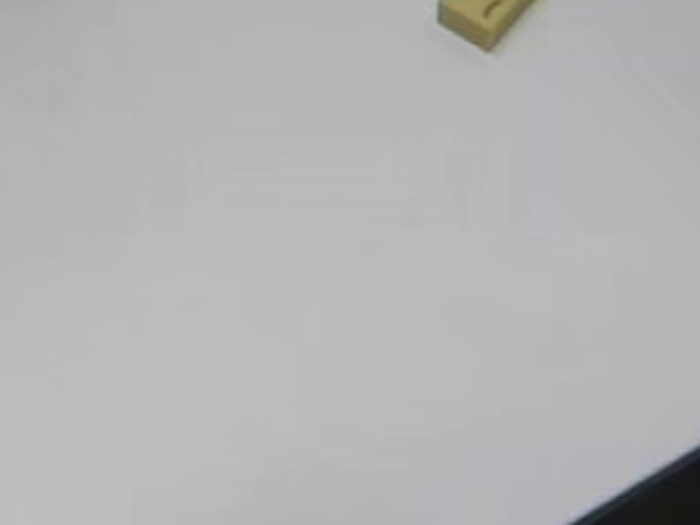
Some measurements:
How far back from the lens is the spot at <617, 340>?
0.357 m

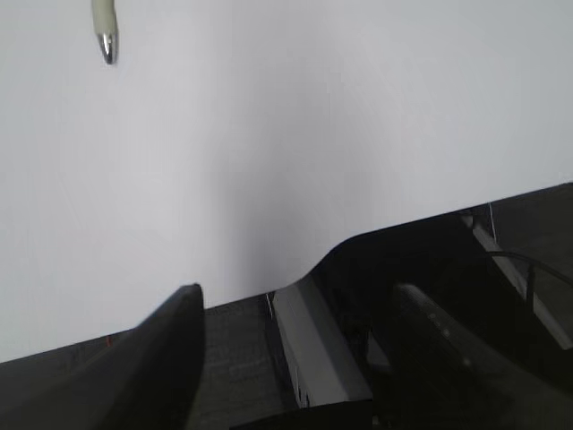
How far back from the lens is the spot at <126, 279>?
0.299 m

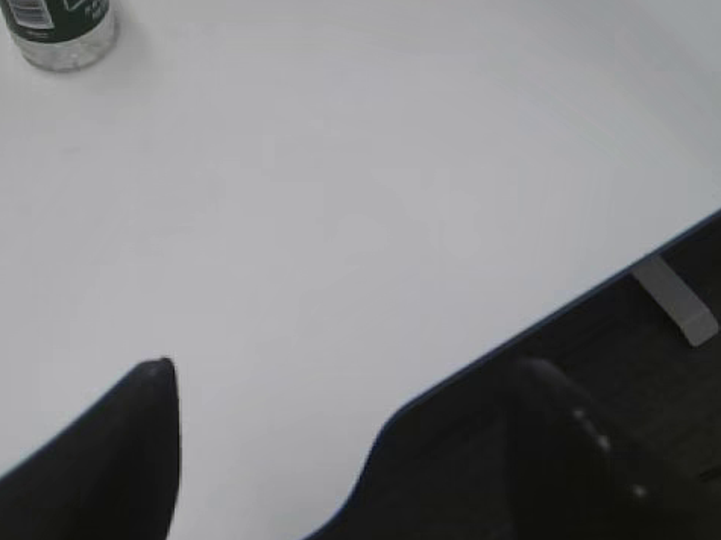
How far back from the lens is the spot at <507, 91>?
0.433 m

